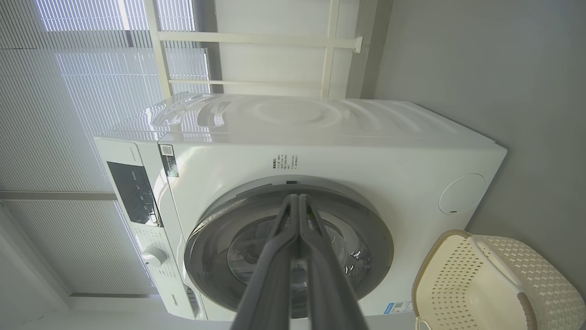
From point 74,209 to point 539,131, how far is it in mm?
2396

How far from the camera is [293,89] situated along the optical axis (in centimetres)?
131.4

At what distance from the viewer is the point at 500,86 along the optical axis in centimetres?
48.2

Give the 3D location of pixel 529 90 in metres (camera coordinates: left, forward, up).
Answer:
(-0.469, 0.417, 0.181)

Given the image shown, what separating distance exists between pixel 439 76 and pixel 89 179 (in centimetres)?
208.0

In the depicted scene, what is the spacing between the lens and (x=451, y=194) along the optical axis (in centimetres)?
49.0

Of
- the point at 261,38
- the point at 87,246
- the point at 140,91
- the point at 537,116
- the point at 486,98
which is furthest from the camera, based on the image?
the point at 87,246

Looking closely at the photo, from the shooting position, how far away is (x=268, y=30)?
1.164 metres

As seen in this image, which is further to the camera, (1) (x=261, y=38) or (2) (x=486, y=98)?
(1) (x=261, y=38)

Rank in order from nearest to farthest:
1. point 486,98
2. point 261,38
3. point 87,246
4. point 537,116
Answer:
1. point 537,116
2. point 486,98
3. point 261,38
4. point 87,246

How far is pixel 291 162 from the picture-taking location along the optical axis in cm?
43.1

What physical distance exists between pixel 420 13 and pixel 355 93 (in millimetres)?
465

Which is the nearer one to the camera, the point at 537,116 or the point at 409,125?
the point at 537,116

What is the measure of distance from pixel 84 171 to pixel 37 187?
0.435m

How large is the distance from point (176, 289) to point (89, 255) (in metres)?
1.802

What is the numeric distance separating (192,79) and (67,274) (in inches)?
81.77

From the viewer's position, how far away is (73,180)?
5.036 feet

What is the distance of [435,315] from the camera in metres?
0.551

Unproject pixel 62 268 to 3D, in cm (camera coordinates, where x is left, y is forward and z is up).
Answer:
(198.3, 186.2, -74.1)

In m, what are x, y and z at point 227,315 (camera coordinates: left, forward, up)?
(0.194, 0.670, -0.396)

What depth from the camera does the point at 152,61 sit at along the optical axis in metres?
1.245

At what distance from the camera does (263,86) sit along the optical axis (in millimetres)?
1297

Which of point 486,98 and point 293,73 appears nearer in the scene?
point 486,98
